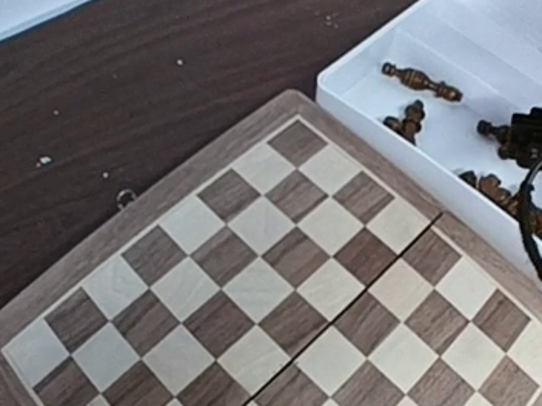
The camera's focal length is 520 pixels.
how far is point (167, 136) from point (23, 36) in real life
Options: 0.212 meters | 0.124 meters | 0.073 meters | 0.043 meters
0.212 meters
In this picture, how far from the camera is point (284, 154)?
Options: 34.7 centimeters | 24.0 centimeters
34.7 centimeters
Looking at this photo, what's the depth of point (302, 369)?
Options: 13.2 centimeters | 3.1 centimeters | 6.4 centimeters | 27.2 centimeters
27.2 centimeters
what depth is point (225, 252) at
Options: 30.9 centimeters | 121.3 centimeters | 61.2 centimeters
30.9 centimeters
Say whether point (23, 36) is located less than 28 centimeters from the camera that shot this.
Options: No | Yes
No
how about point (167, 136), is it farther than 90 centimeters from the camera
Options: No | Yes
No
